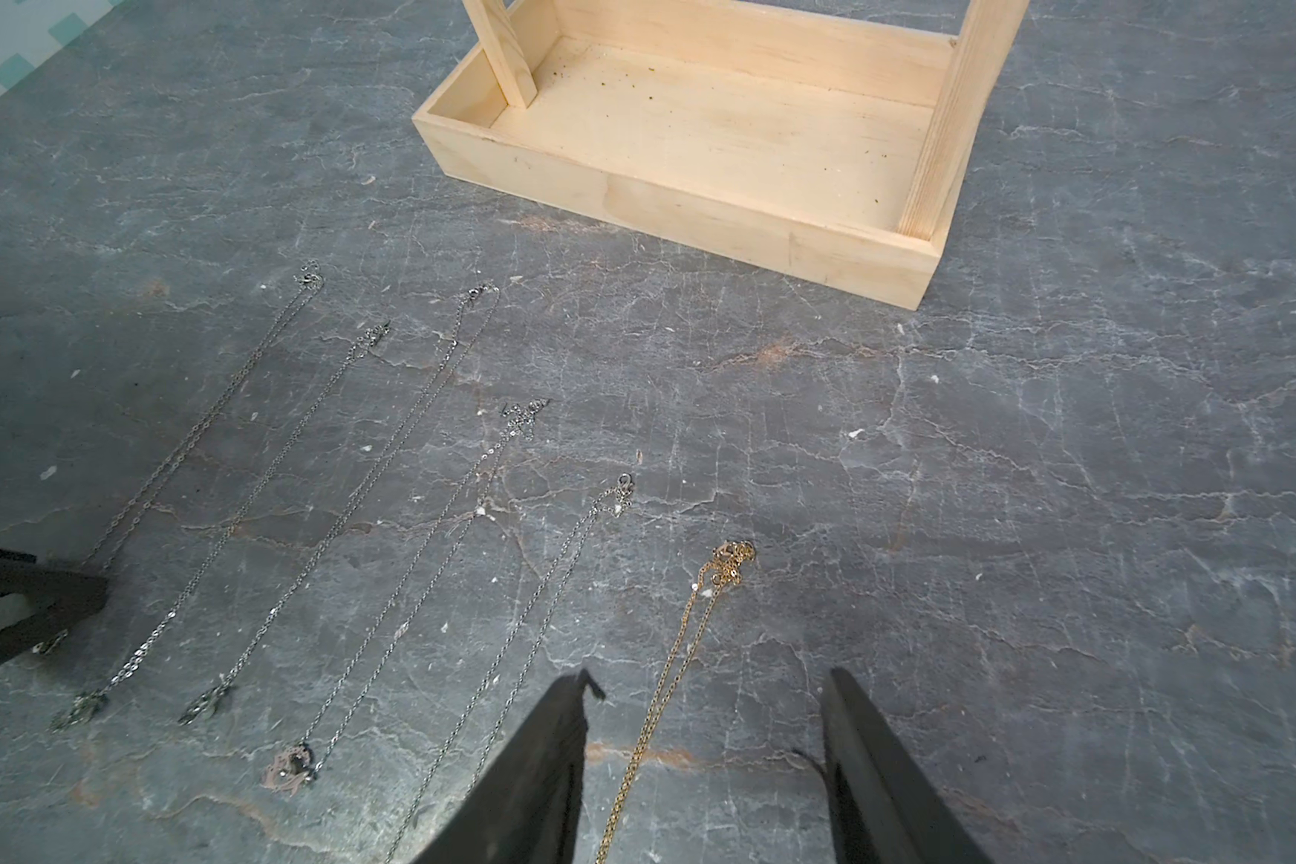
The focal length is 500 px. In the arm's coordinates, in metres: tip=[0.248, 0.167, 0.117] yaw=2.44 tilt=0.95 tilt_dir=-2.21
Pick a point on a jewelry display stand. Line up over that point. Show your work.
Jewelry display stand: pixel (765, 134)
Where the gripper would land: (728, 716)
Offset right in the image ~ 0.029 m
Offset up in the image ~ 0.303 m
Image right, in the arm's axes = (cos(yaw), sin(yaw)) = (cos(2.44), sin(2.44)) = (-0.764, 0.645)
Image up, in the arm's axes = (-sin(yaw), cos(yaw)) = (-0.645, -0.764)
Move = offset right * image right + offset up * image up = 0.029 * (-0.764, 0.645) + 0.303 * (-0.645, -0.764) = (-0.218, -0.213) m
Goal = tip + move = (0.248, 0.167) + (-0.218, -0.213) = (0.030, -0.046) m
Distance to move = sqrt((-0.218)**2 + (-0.213)**2) = 0.305 m
Already lined up (within 0.02 m)? 0.305 >= 0.02, so no
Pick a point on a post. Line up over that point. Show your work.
Post: pixel (988, 57)
Where the gripper would land: (728, 716)
Offset right in the image ~ 0.098 m
Offset up in the image ~ 0.189 m
Image right, in the arm's axes = (cos(yaw), sin(yaw)) = (cos(2.44), sin(2.44)) = (-0.764, 0.645)
Image up, in the arm's axes = (-sin(yaw), cos(yaw)) = (-0.645, -0.764)
Move = offset right * image right + offset up * image up = 0.098 * (-0.764, 0.645) + 0.189 * (-0.645, -0.764) = (-0.197, -0.081) m
Goal = tip + move = (0.248, 0.167) + (-0.197, -0.081) = (0.051, 0.086) m
Distance to move = sqrt((-0.197)**2 + (-0.081)**2) = 0.213 m
Already lined up (within 0.02 m)? 0.213 >= 0.02, so no
